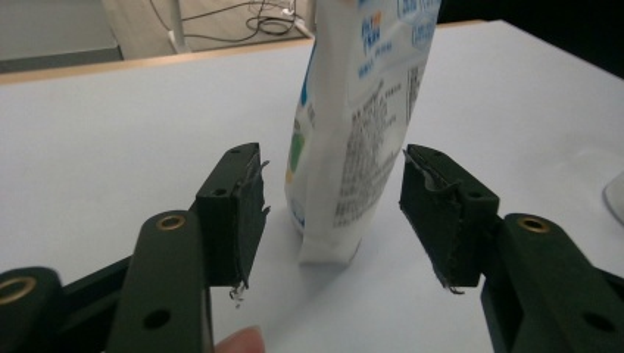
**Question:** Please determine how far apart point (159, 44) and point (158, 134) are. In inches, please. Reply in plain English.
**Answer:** Measured in 3D, the distance from point (159, 44) to point (158, 134) is 63.6 in.

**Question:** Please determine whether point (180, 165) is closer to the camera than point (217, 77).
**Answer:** yes

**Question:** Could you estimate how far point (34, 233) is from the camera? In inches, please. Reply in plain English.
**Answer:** The distance between the camera and point (34, 233) comes out to 7.1 in.

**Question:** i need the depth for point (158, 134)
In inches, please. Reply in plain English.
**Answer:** The camera sees point (158, 134) at a depth of 9.7 in.

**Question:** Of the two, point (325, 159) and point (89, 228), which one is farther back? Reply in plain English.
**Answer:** From the camera's viewpoint, the farther of point (325, 159) and point (89, 228) is point (89, 228).

